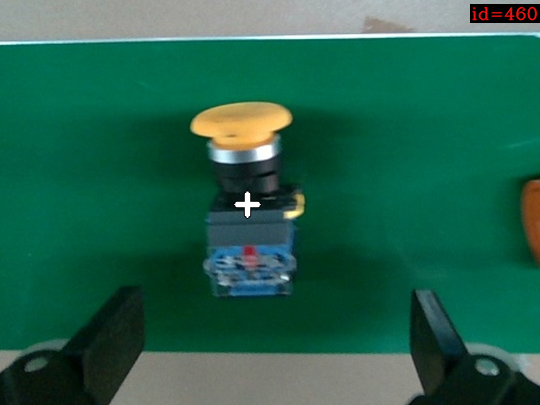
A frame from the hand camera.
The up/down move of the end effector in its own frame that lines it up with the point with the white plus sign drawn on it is 3.1 cm up.
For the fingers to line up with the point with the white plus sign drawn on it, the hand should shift 1.4 cm left.
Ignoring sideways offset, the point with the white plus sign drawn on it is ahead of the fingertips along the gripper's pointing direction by 1.9 cm.
